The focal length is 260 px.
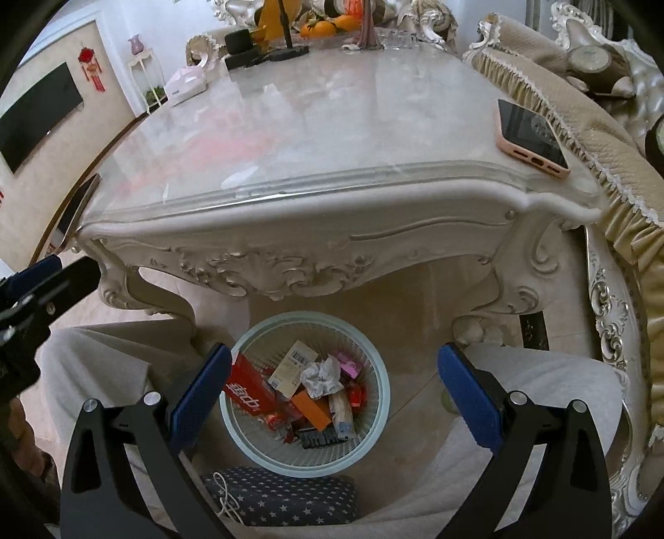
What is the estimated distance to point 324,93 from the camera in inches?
10.06

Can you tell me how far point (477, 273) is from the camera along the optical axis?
63.1 centimetres

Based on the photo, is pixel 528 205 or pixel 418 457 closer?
pixel 528 205

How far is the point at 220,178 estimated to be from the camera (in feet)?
0.589

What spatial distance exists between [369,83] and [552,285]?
35.9cm

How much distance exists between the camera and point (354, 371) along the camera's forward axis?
389 millimetres

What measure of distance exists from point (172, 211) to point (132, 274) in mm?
319

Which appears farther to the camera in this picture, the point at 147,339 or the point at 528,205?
the point at 147,339

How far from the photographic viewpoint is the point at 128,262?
333 mm

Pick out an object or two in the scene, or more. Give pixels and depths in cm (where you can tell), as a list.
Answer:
- red box (248, 393): 32.0 cm
- orange carton (312, 410): 34.7 cm
- crumpled white paper (322, 375): 34.8 cm
- marble table (332, 123): 20.4 cm
- star-patterned slipper (281, 494)
- pink-cased phone (531, 132): 16.5 cm

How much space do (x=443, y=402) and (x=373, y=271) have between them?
0.384 meters

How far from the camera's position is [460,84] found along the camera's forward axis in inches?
10.52

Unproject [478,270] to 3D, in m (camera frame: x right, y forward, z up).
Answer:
(0.398, 0.634, 0.005)

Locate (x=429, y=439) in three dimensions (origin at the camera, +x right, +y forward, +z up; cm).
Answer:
(20.4, 44.3, -36.4)

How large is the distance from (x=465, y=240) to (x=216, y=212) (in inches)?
9.82

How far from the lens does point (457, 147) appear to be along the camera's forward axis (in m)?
0.171

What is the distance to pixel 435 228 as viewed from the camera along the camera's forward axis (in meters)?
0.240

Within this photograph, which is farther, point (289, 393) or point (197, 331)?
point (197, 331)
